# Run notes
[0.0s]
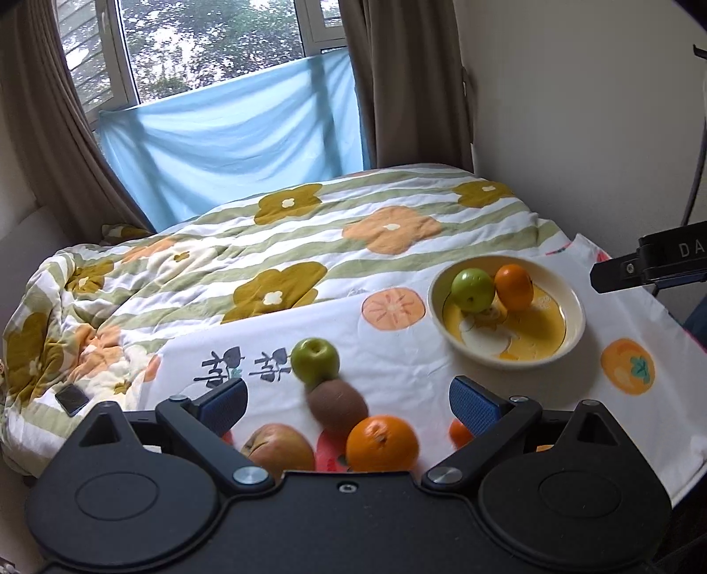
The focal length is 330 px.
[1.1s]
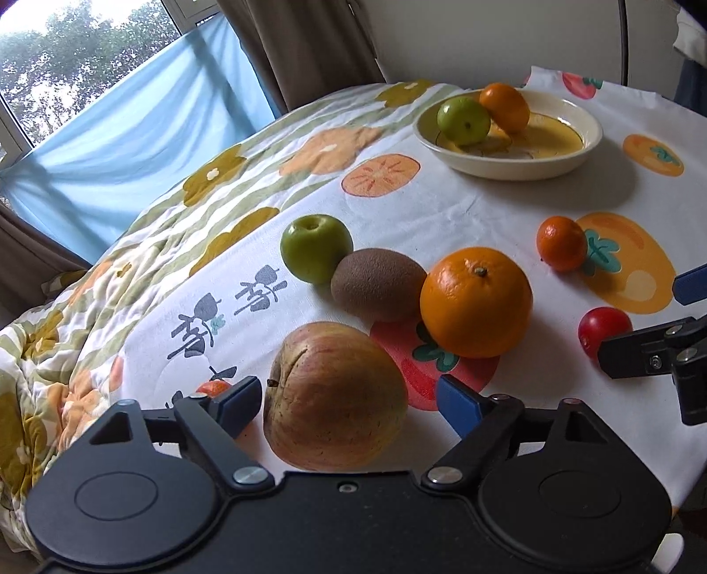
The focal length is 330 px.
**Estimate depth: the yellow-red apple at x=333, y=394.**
0.113 m

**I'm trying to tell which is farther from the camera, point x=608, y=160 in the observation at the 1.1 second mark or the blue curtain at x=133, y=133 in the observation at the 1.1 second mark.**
The blue curtain at x=133, y=133 in the observation at the 1.1 second mark

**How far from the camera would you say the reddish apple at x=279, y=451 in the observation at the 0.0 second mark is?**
0.231 m

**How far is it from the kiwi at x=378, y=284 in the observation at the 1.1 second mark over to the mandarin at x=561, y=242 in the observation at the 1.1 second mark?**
0.120 m

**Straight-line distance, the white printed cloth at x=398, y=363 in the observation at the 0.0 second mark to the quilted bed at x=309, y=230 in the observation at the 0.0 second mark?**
0.753 m

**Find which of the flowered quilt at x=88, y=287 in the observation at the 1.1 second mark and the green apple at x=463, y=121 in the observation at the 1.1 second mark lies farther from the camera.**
The flowered quilt

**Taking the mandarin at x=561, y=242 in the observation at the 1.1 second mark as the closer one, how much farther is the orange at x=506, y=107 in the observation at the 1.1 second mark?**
0.089 m

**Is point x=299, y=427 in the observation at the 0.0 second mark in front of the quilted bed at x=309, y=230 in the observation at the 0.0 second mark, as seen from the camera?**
Yes

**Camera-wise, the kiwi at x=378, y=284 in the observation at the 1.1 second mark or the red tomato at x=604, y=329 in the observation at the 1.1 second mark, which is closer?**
The red tomato

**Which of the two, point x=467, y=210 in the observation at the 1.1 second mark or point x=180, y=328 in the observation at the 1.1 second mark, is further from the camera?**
Point x=180, y=328 in the observation at the 1.1 second mark

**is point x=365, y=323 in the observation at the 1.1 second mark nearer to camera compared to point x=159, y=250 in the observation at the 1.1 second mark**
Yes

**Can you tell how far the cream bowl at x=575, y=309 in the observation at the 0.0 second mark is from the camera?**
0.335 m

